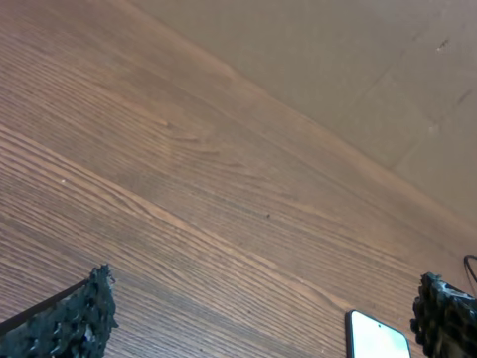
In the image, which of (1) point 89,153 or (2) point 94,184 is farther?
(1) point 89,153

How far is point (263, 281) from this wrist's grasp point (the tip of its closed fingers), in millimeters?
214

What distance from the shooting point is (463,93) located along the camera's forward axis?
1.757 ft

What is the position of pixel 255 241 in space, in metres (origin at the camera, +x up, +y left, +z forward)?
(-0.063, -0.018, 0.329)

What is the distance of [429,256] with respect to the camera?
1.583 feet

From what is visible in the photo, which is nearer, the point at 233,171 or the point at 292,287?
the point at 292,287

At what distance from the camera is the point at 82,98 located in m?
0.353

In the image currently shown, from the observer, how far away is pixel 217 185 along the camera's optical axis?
36.0 cm

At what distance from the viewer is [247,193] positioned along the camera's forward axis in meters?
0.376

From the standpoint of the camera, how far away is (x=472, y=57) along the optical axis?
0.502 m

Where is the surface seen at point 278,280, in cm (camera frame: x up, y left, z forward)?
(-9.8, -3.9, 30.8)

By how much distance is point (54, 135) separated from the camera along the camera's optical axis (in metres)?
0.303

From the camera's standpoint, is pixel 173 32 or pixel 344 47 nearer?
pixel 344 47

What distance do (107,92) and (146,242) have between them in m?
0.199

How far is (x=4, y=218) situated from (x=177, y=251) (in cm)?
12.2

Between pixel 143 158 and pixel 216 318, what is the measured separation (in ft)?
0.564

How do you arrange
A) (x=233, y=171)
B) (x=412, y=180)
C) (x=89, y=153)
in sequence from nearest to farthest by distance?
(x=89, y=153)
(x=233, y=171)
(x=412, y=180)

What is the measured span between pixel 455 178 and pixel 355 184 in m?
0.275

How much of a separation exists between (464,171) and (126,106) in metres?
0.636

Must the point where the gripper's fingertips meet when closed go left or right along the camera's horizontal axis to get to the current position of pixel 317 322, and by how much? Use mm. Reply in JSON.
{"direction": "right", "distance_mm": 66}

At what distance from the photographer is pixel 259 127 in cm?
49.5

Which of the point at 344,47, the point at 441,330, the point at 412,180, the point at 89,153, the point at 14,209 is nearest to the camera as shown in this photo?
the point at 441,330

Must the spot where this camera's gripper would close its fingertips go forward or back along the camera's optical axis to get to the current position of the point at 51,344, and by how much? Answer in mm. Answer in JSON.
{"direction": "back", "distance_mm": 19}

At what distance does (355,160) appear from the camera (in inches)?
23.12

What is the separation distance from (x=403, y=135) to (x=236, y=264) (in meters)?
0.470

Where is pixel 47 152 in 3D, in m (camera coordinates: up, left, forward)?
(0.022, 0.160, 0.287)

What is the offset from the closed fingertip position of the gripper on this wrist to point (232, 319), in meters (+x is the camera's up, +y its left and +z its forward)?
(-0.079, 0.013, 0.164)
